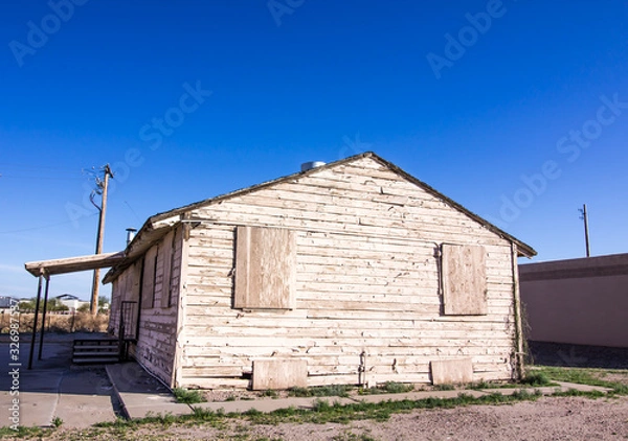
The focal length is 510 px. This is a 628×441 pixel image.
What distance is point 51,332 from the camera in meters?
29.2

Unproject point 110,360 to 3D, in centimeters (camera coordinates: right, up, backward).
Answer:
(-574, -394, -1438)

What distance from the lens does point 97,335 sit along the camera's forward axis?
2719 centimetres

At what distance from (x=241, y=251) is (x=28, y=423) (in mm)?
4394

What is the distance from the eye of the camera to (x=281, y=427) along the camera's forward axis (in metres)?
6.99

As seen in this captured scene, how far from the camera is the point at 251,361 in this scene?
966 centimetres

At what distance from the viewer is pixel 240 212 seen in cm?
1012

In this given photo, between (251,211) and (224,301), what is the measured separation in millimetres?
1862

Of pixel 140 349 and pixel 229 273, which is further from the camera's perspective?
pixel 140 349

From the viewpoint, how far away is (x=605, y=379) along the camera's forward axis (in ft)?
43.2

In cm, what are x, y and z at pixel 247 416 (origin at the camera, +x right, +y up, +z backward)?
(-101, -299, -777)

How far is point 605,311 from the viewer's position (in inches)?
809

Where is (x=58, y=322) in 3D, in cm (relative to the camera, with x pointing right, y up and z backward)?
(-1707, -681, -3403)

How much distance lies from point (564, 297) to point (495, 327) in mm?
12628

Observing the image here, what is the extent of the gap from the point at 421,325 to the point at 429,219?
7.96 feet

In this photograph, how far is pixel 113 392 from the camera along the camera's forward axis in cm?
988

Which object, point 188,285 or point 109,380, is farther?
point 109,380

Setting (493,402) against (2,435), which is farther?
(493,402)

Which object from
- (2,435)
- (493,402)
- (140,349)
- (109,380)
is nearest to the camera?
(2,435)

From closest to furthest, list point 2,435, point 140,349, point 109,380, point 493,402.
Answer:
1. point 2,435
2. point 493,402
3. point 109,380
4. point 140,349

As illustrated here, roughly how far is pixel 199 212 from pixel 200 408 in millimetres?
3643

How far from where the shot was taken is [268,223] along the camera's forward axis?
10289 millimetres

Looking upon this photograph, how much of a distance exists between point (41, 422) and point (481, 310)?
29.7ft
